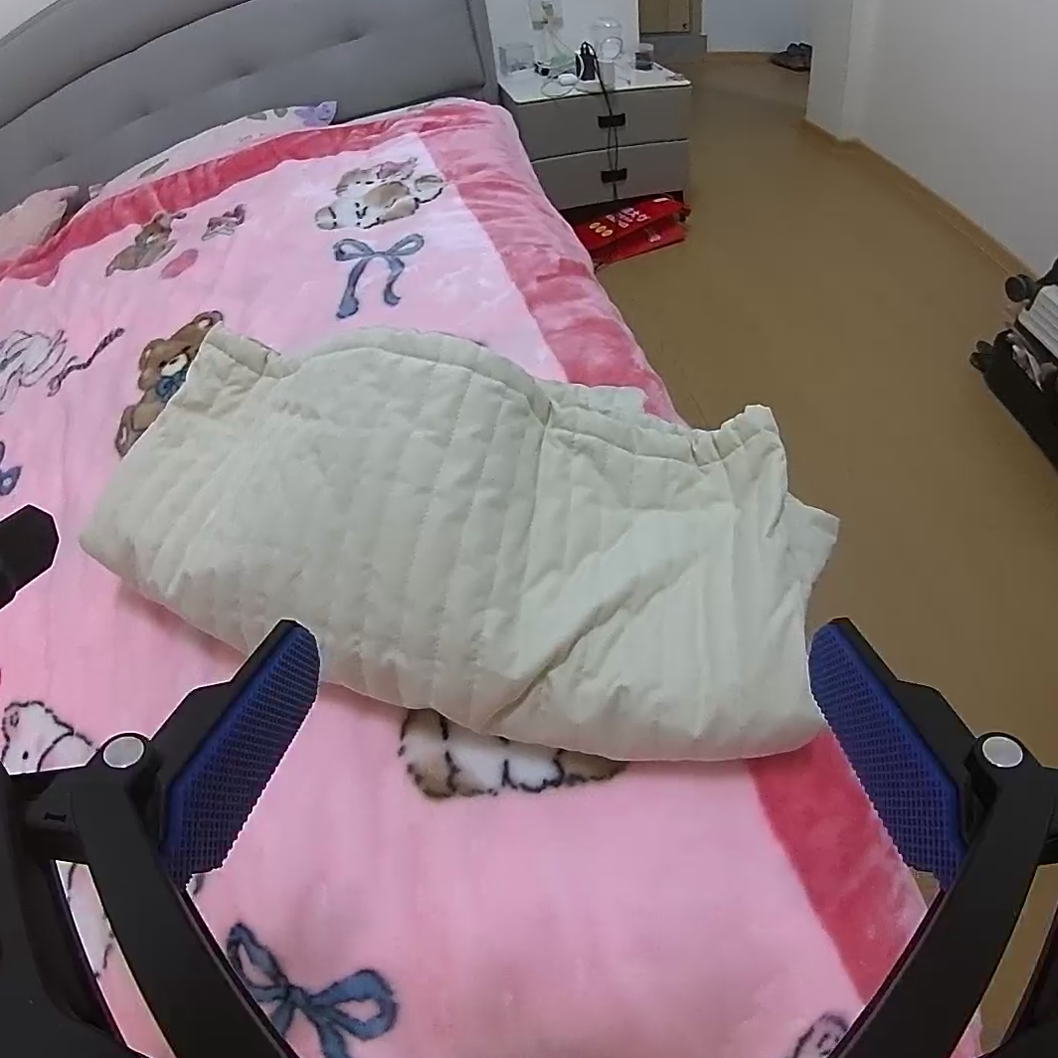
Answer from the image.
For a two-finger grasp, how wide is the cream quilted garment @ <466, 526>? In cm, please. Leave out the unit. 22.1
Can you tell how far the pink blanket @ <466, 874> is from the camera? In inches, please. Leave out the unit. 12.0
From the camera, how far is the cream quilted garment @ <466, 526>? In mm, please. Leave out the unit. 345
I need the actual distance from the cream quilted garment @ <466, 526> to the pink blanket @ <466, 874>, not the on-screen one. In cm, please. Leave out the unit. 21.7
